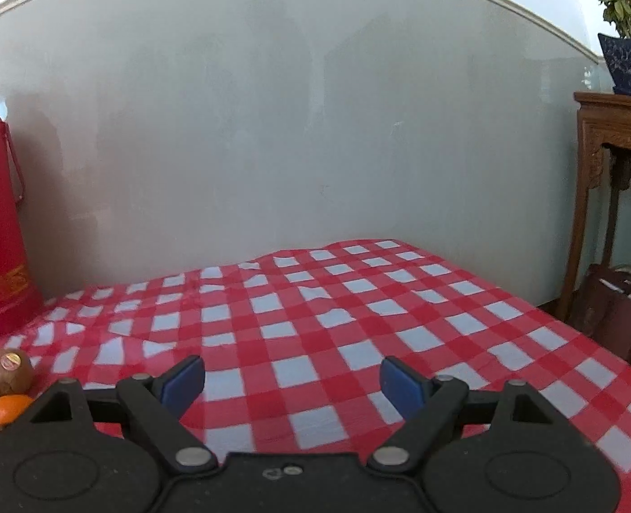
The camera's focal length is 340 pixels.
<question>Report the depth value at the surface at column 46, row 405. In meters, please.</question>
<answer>0.061</answer>
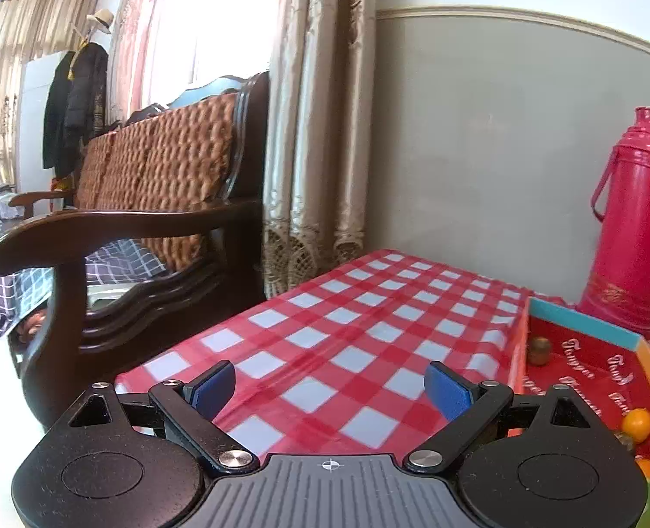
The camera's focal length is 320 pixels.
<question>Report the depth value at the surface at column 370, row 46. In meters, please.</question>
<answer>0.530</answer>
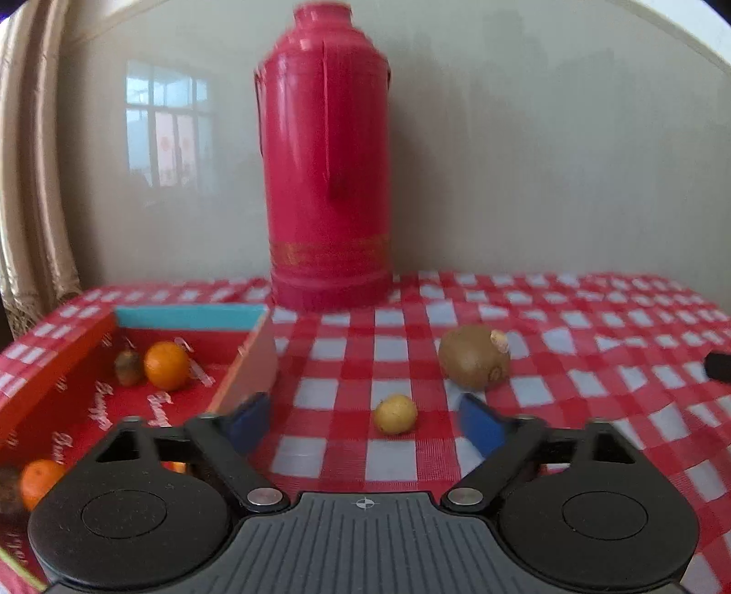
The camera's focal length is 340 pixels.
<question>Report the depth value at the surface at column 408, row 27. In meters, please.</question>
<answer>0.346</answer>
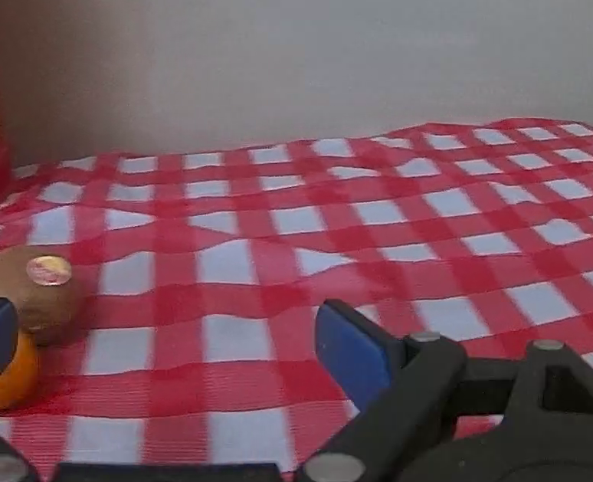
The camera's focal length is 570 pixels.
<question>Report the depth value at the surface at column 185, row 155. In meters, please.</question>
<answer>0.475</answer>
